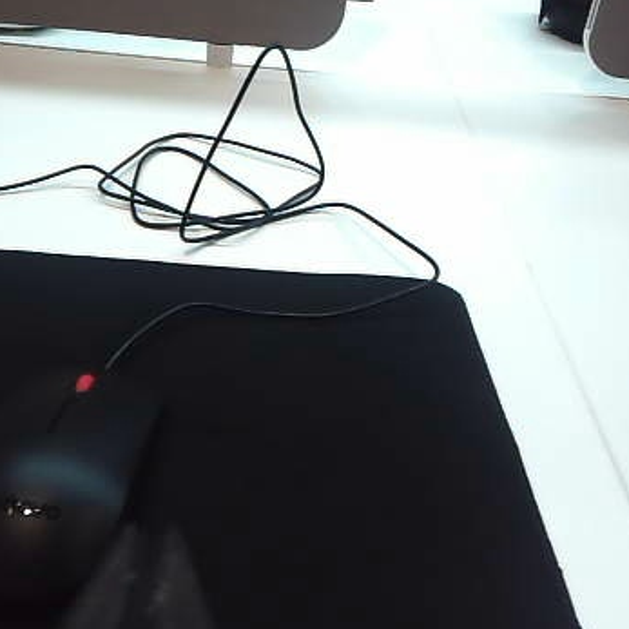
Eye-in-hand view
| the black mouse at (49, 481) sideways distance from gripper | Left by 5.2 cm |
| forward gap from the fingertips along the gripper's axis to the black mouse at (49, 481) | 12.2 cm |
